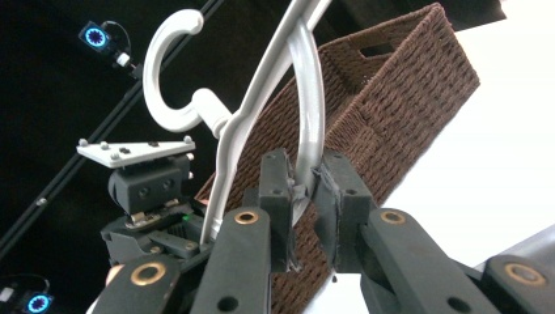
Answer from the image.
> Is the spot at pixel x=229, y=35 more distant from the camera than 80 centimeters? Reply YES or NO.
YES
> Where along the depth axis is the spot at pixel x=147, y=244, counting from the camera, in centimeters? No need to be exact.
I'd say 18 centimeters.
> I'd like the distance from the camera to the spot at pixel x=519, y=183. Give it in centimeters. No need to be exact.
Close to 24 centimeters.
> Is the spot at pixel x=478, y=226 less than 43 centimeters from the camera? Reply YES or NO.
YES
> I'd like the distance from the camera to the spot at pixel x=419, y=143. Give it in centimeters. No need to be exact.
Its depth is about 33 centimeters.
